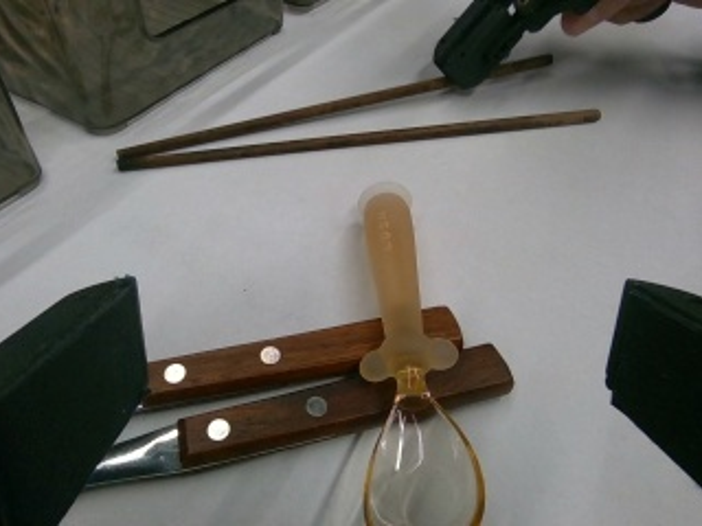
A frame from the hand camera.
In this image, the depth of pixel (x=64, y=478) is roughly 64 millimeters.
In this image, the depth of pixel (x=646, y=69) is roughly 323 millimeters.
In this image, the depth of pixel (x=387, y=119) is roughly 247 millimeters.
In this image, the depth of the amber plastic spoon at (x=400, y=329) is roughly 140 millimeters.
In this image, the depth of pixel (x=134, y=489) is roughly 121 millimeters.
